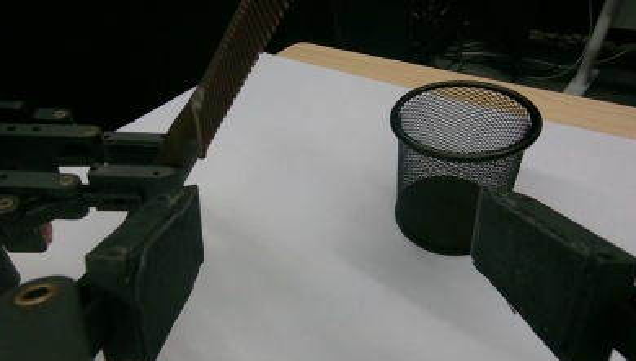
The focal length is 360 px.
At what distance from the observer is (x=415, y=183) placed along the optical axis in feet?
0.796

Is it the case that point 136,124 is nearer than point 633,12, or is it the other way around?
point 136,124

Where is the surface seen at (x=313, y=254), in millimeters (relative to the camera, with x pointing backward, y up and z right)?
(-286, -59, -3)

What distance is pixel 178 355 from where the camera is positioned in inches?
9.37

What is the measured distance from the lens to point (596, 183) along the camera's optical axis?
299mm

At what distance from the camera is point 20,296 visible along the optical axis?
5.7cm

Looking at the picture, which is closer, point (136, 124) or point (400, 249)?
point (400, 249)

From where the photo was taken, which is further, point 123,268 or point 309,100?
point 309,100

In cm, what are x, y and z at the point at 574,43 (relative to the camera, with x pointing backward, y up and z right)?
(-170.7, 64.7, 121.1)

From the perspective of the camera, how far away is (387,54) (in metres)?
1.663

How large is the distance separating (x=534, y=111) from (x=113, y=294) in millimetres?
243

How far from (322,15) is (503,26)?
2.733ft

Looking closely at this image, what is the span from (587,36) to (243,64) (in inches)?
81.66

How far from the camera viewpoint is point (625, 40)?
1506mm

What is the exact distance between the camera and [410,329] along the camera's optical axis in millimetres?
232

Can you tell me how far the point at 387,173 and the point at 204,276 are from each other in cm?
18.9

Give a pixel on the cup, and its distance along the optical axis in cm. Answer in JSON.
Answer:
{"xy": [465, 160], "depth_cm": 20.1}

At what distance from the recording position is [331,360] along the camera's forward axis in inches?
8.82
